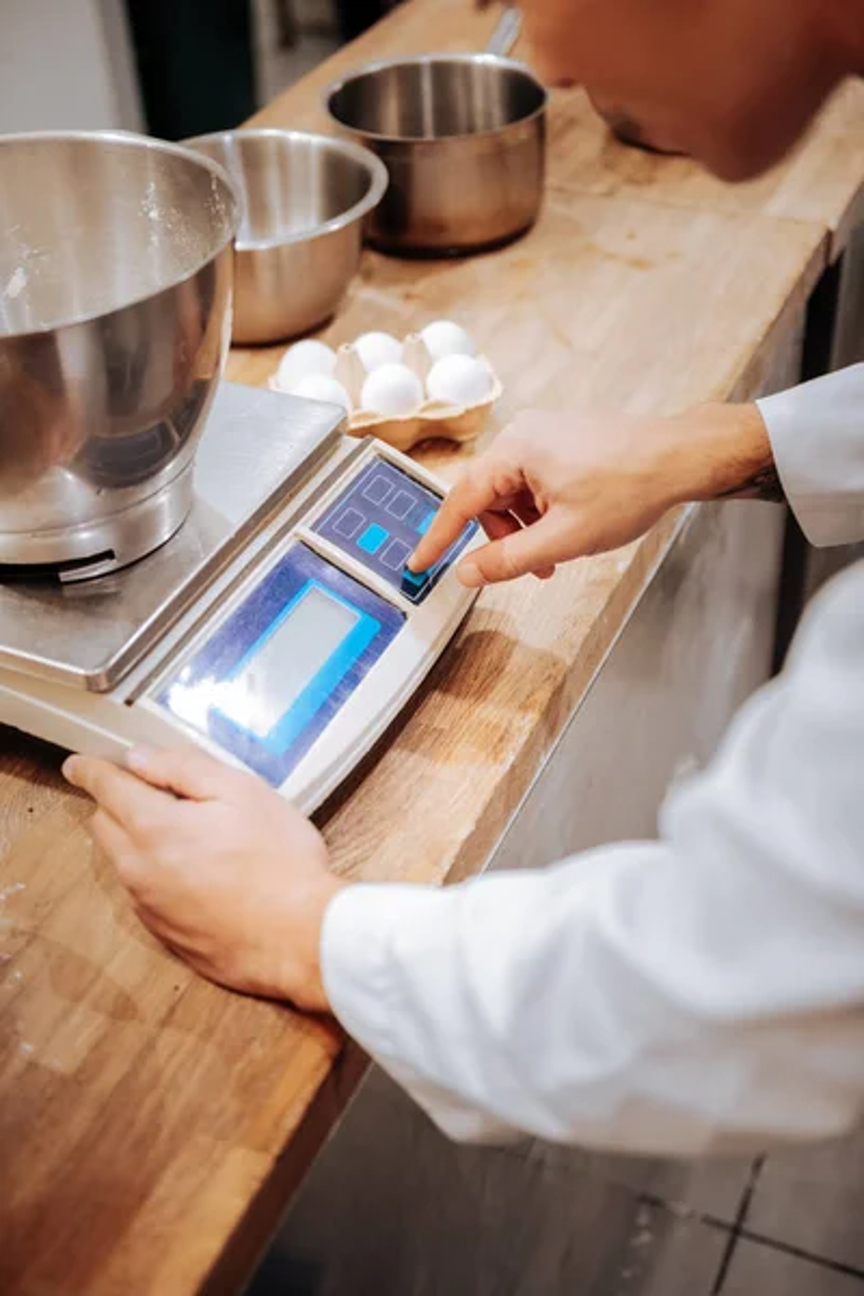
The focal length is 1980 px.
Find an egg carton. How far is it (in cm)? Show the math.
Pixel: (422, 415)
Endpoints: (271, 379), (487, 420)
Span in pixels = sqrt((487 - 271)**2 + (420 - 379)**2) = 220 px
Actual span ~ 13.8 cm
Depth = focal length * actual span / span in pixels = 1980 * 13.8 / 220 = 124.2 cm
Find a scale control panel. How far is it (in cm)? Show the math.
Pixel: (325, 629)
Endpoints: (225, 750), (437, 495)
Span in pixels = sqrt((437 - 225)**2 + (750 - 495)**2) = 332 px
Actual span ~ 17.6 cm
Depth = focal length * actual span / span in pixels = 1980 * 17.6 / 332 = 105.0 cm
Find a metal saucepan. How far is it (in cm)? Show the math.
Pixel: (450, 147)
Endpoints: (411, 59), (491, 245)
Span in pixels = sqrt((491 - 411)**2 + (245 - 59)**2) = 202 px
Actual span ~ 15.0 cm
Depth = focal length * actual span / span in pixels = 1980 * 15.0 / 202 = 147.0 cm
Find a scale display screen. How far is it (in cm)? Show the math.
Pixel: (284, 664)
Endpoints: (212, 737), (359, 584)
Span in pixels = sqrt((359 - 212)**2 + (737 - 584)**2) = 212 px
Actual span ~ 11.1 cm
Depth = focal length * actual span / span in pixels = 1980 * 11.1 / 212 = 103.7 cm
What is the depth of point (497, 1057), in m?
0.901
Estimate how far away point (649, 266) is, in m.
1.464
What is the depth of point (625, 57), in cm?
103.9
